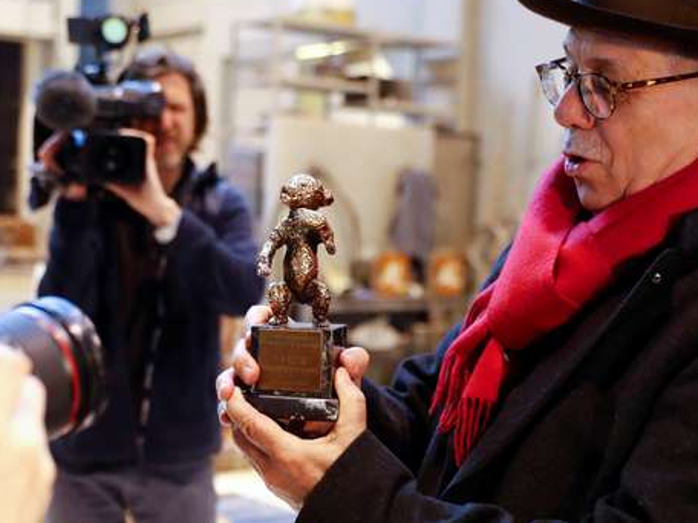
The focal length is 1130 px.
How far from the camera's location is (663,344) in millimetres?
1195

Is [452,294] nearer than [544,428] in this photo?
No

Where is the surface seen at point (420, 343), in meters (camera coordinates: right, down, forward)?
(0.43, 0.50, 6.90)

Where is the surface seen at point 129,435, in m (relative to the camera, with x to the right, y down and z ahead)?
(-0.46, 0.36, 2.34)

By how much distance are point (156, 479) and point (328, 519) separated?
1.27m

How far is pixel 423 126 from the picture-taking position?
25.1 ft

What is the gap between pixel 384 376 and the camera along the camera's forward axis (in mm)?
6695

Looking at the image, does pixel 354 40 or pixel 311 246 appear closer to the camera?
pixel 311 246

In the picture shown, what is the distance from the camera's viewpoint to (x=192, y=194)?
101 inches

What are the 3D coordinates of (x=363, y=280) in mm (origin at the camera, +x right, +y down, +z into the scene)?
(90, 120, 7043)

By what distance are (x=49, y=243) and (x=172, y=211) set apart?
0.32 meters

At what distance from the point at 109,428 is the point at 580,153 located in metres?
1.34

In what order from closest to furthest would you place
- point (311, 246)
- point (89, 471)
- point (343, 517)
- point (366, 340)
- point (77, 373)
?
point (77, 373)
point (343, 517)
point (311, 246)
point (89, 471)
point (366, 340)

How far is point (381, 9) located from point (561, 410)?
7540 mm

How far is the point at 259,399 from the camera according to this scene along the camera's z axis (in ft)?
4.26

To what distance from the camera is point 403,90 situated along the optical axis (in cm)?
776

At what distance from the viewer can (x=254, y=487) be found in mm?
4609

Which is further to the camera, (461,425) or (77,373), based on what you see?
(461,425)

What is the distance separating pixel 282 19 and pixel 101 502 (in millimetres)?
5002

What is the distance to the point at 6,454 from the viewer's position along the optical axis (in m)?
0.70

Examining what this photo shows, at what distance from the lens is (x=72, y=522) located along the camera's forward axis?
2.35 metres

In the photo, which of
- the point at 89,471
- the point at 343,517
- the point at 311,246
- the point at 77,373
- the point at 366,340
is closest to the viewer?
the point at 77,373

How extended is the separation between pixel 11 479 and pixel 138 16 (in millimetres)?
1977
